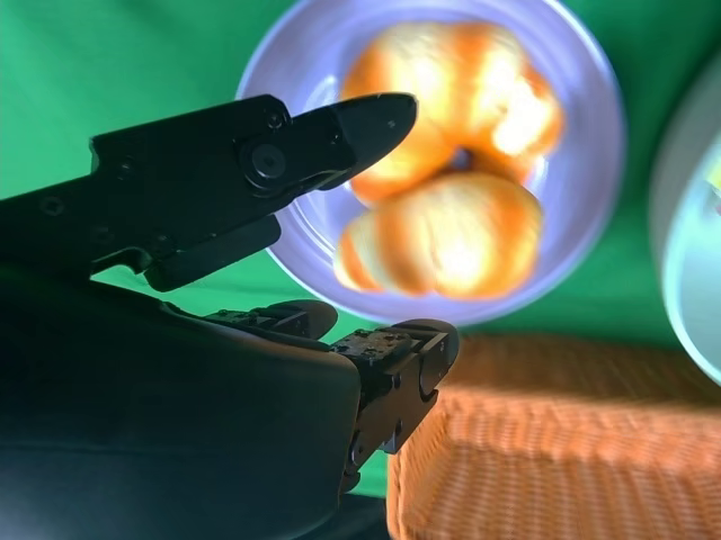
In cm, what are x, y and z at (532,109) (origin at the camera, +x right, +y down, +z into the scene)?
(7.5, -7.2, 19.6)

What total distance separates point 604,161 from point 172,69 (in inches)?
8.96

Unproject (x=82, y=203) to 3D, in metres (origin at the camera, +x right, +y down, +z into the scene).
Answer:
(-0.041, -0.010, 0.063)

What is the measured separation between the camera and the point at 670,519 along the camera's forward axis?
1.083 feet

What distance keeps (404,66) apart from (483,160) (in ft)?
0.199

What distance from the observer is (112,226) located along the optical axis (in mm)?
66

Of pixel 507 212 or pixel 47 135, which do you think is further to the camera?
pixel 47 135

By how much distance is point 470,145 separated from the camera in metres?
0.206

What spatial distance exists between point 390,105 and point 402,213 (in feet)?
0.319

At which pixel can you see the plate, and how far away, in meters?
(594,191), 0.223 meters

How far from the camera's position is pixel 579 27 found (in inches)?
7.04

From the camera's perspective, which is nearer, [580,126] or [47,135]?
[580,126]

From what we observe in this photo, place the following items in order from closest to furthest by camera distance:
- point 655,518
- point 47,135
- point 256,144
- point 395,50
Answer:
point 256,144
point 395,50
point 47,135
point 655,518

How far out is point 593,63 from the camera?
0.186 meters

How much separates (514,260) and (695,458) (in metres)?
0.289

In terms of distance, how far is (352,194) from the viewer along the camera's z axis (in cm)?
25.6

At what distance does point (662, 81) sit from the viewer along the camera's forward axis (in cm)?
20.1

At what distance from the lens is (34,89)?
0.816 feet
